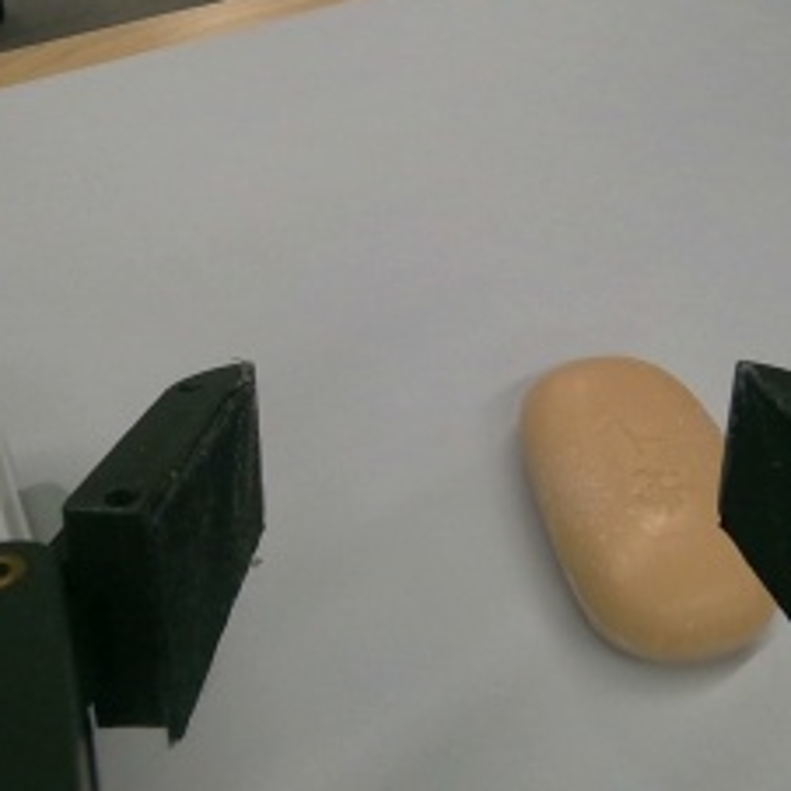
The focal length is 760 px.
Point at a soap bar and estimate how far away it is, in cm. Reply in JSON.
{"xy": [621, 435], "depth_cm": 20.8}
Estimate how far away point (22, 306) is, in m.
0.264
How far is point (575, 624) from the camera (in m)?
0.198
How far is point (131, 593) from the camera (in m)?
0.067
